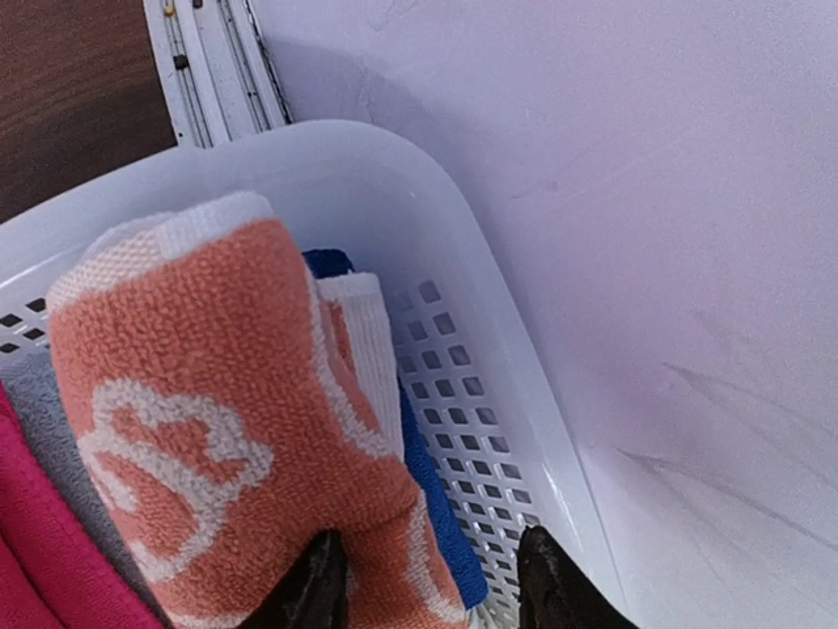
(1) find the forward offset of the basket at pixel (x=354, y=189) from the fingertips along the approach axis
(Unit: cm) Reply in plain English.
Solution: I'd say 5.5 cm.
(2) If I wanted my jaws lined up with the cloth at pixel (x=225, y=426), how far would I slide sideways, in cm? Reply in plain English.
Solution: 3.8 cm to the left, more or less.
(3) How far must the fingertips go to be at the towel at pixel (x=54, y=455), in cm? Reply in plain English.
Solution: Something like 10.7 cm.
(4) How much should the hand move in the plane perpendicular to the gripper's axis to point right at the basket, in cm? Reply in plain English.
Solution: 2.1 cm to the left and 7.1 cm up should do it.
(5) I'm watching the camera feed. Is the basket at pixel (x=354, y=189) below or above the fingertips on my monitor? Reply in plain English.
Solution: In the photo, the basket at pixel (x=354, y=189) is above the fingertips.
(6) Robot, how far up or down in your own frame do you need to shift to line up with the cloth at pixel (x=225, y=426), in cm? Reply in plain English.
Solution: Target offset 3.8 cm up.
